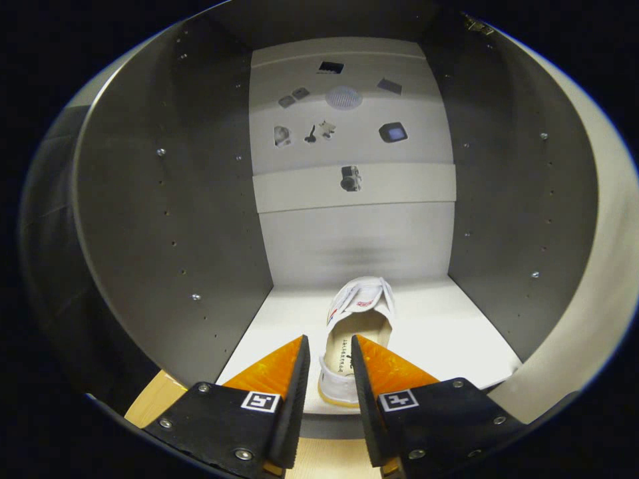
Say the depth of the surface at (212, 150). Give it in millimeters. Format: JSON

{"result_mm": 225}

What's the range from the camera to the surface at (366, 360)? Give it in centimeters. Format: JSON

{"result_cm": 10.3}

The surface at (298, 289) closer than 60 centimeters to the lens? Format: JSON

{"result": true}

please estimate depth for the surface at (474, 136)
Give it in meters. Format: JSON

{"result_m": 0.217}

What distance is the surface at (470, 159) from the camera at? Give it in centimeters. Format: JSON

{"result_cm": 24.9}

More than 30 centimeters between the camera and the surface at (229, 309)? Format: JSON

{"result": false}

